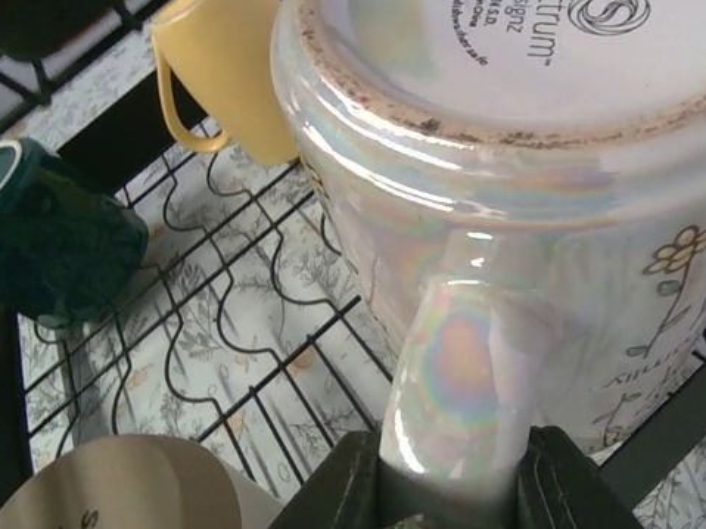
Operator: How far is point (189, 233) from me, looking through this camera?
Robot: Estimated at 17.2 inches.
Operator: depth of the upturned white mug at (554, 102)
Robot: Its depth is about 3.5 inches.
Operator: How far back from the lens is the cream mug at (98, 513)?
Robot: The cream mug at (98, 513) sits about 7.7 inches away.
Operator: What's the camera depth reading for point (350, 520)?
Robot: Close to 2.8 inches.
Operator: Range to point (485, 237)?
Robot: I'd estimate 3.6 inches.
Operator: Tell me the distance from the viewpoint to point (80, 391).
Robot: Approximately 15.5 inches.
